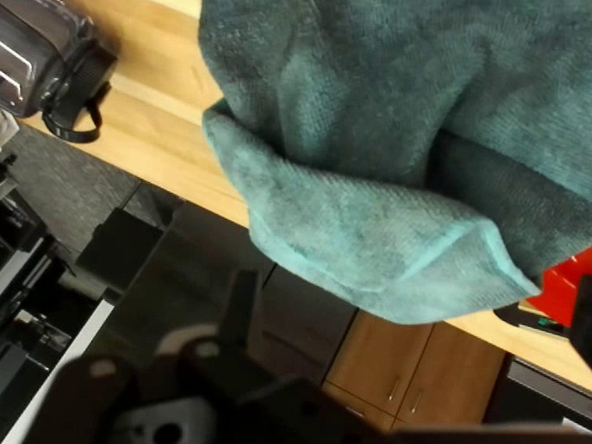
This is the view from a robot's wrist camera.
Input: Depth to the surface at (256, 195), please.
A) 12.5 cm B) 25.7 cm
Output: B
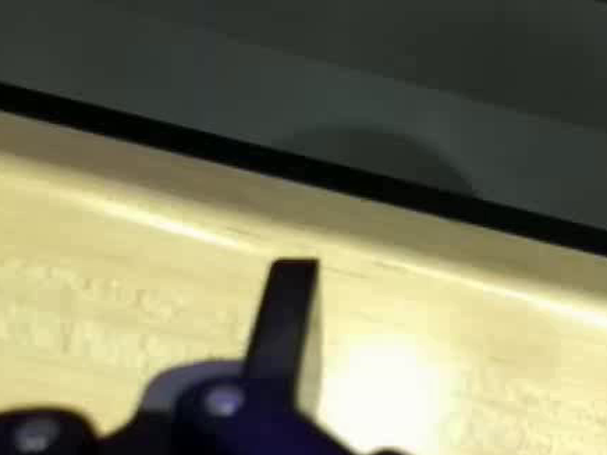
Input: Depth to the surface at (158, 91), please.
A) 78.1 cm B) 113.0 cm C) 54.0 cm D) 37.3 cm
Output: B
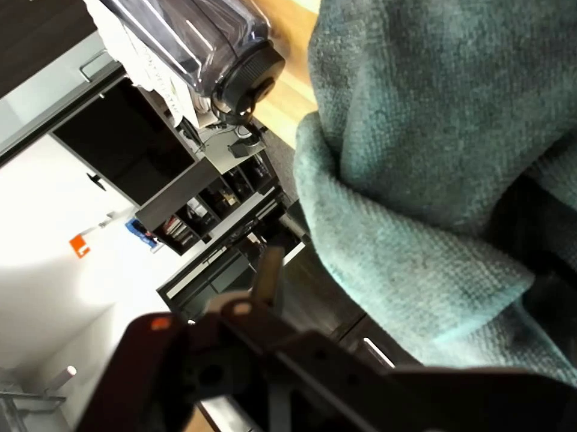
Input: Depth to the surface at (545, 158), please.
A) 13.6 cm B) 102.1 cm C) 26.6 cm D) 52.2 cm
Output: A
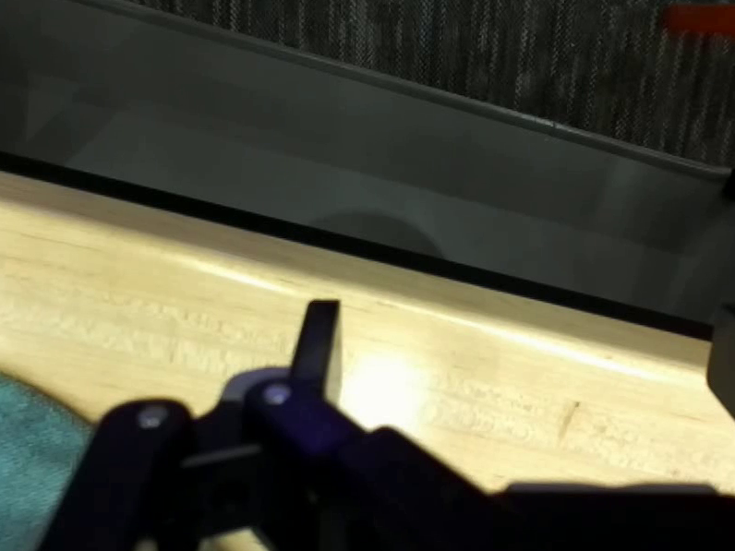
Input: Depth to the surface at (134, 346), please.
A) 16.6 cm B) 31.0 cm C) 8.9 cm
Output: B
